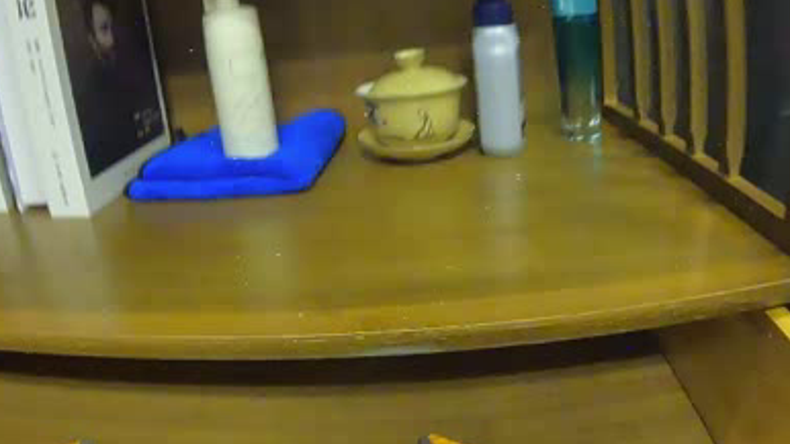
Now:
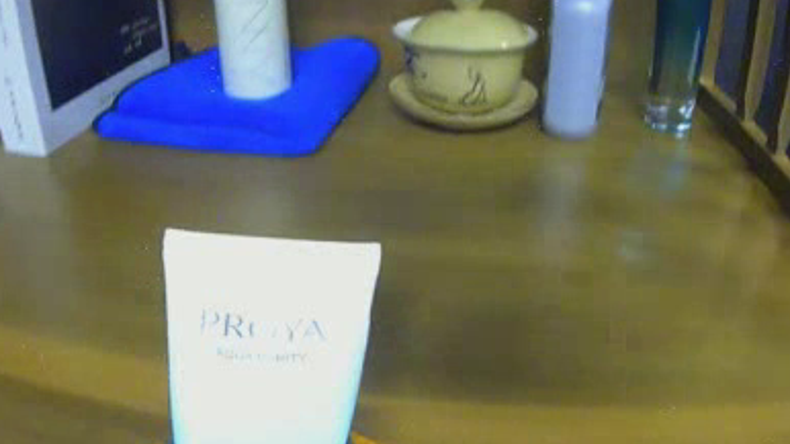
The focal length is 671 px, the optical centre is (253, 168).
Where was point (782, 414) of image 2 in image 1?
[697, 276]
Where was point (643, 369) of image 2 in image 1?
[585, 270]
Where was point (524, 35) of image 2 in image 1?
[457, 81]
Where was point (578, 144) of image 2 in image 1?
[511, 158]
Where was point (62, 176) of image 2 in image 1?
[103, 231]
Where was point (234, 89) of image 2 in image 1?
[235, 152]
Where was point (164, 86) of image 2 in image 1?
[177, 157]
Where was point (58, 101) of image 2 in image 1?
[95, 171]
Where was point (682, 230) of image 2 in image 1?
[600, 195]
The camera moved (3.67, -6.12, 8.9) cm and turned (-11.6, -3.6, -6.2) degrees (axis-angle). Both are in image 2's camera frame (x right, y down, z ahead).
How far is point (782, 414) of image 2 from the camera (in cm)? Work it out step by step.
Match in image 1: (697, 276)
Lens distortion: too large to triangulate
Estimated depth ≈ 14.9 cm
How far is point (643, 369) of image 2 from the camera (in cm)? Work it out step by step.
Match in image 1: (585, 270)
Lens distortion: too large to triangulate
Estimated depth ≈ 18.5 cm
